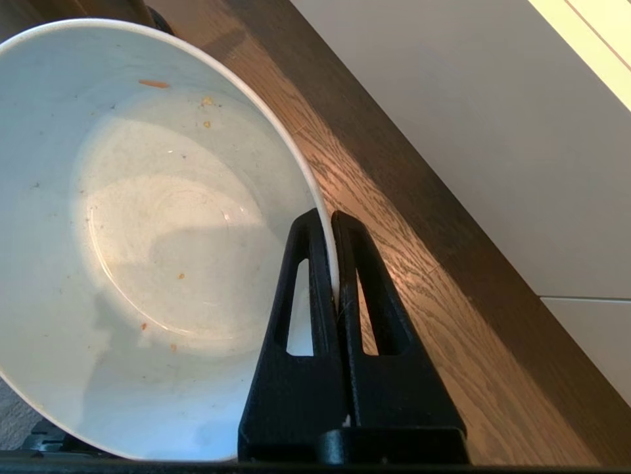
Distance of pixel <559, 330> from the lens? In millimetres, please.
About 683 mm from the camera.
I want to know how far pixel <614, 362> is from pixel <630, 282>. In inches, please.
6.9 in or so.
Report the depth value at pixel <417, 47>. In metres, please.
The camera is 0.432 m from pixel <417, 47>.
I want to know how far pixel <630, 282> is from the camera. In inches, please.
Its depth is about 15.5 in.
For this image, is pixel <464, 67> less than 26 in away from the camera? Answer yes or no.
Yes
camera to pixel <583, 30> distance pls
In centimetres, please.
29.0 cm, roughly.
